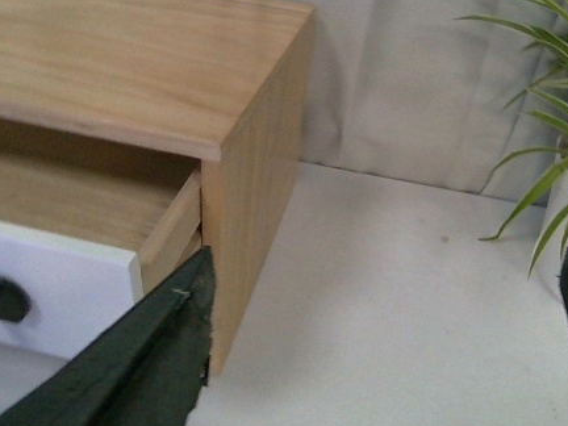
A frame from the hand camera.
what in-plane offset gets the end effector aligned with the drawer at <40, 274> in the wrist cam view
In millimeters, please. Pointing the fingers straight at the drawer at <40, 274> calls for a shift of 140 mm to the left and 97 mm down.
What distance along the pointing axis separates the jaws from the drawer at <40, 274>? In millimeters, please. Counting only the direction the gripper points, the drawer at <40, 274> is ahead of the jaw tips by 94 mm.
